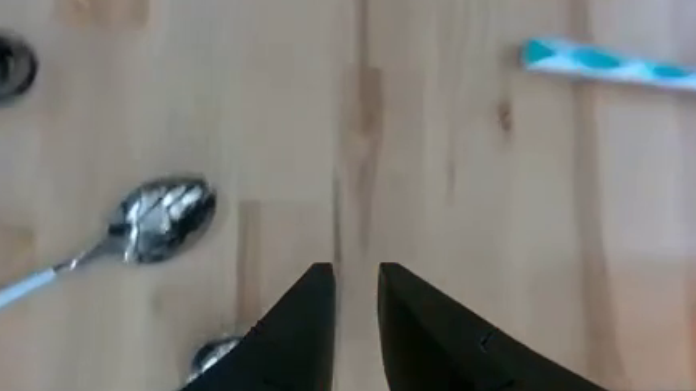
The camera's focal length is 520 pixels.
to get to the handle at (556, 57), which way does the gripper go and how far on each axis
4.1 inches to the right, 1.3 inches up and 6.3 inches forward
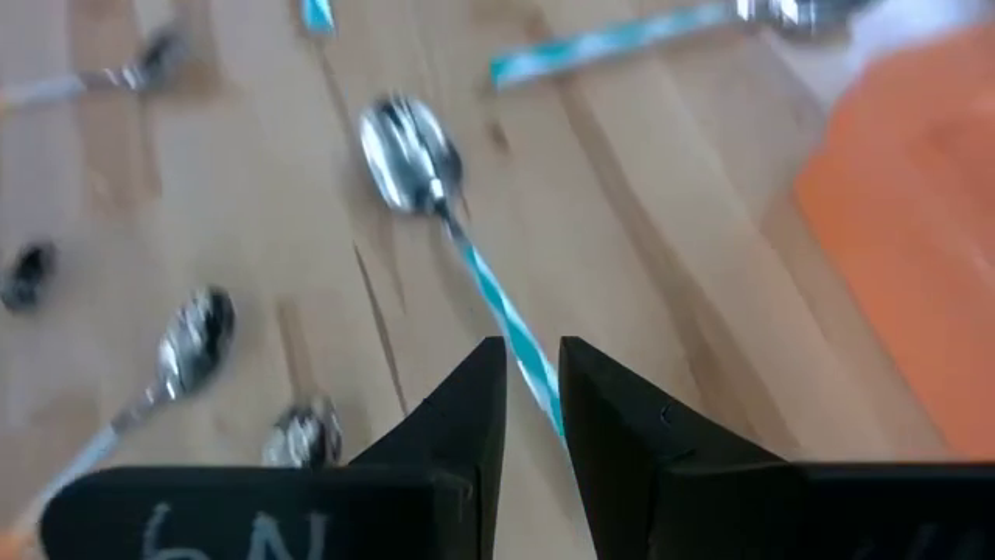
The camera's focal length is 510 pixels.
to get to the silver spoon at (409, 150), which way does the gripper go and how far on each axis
1.9 inches to the left, 1.1 inches up and 5.4 inches forward
